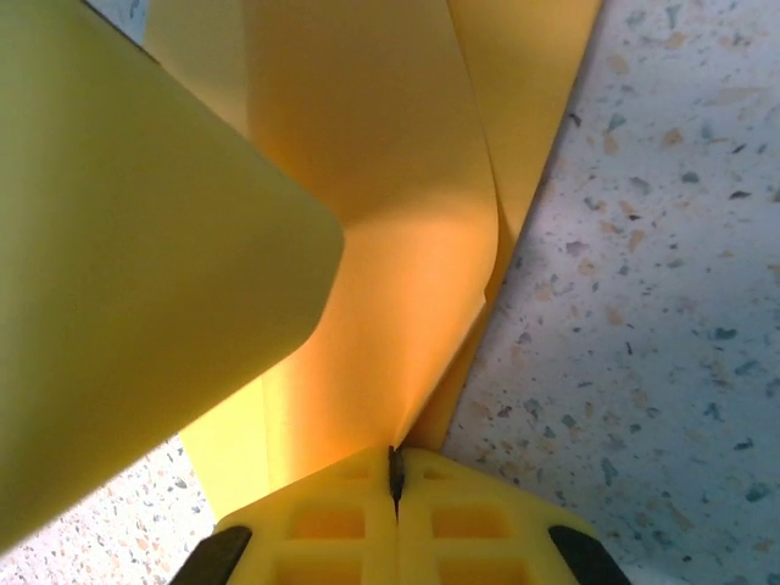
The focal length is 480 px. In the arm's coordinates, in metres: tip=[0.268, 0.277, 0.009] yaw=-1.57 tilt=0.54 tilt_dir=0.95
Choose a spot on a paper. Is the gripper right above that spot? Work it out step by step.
Paper: pixel (412, 112)
Going straight down, the gripper lands at: (404, 468)
Offset right in the picture: about 0.005 m
Offset up in the picture: about 0.067 m
Picture right, in the arm's axes = (cos(yaw), sin(yaw)) = (cos(-1.57), sin(-1.57)) = (0.001, -1.000)
Picture up, in the arm's axes = (-sin(yaw), cos(yaw)) = (1.000, 0.001)
Move = offset right * picture right + offset up * picture up = 0.005 * (0.001, -1.000) + 0.067 * (1.000, 0.001) = (0.067, -0.005) m
Target = tip + move = (0.268, 0.277) + (0.067, -0.005) = (0.335, 0.272) m
Distance to move = sqrt(0.067^2 + (-0.005)^2) = 0.067 m
Lined up (within 0.02 m)? 0.067 >= 0.02, so no
